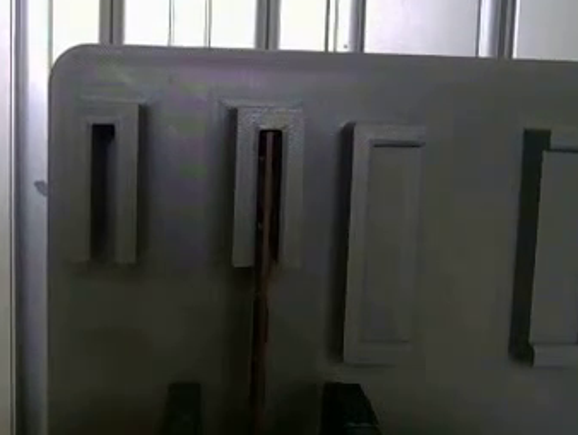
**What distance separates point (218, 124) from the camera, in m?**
approx. 0.162 m

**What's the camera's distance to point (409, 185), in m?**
approx. 0.166 m

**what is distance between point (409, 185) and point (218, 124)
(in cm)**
approx. 4.8 cm

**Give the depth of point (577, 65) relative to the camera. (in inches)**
approx. 6.9 in

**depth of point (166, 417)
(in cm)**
approx. 12.8 cm

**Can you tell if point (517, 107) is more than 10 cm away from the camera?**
yes

